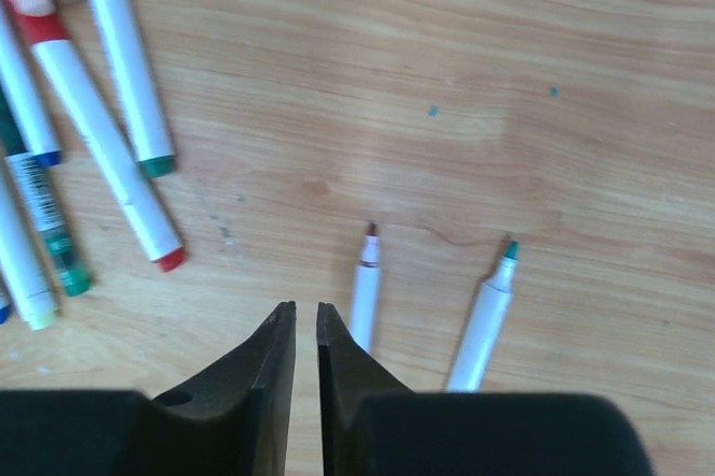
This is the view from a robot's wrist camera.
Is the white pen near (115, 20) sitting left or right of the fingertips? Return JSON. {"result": "left"}
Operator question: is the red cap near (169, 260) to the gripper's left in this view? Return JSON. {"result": true}
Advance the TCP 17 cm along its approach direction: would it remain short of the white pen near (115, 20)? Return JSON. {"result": false}
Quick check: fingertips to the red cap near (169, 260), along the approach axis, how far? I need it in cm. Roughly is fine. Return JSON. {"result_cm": 4}
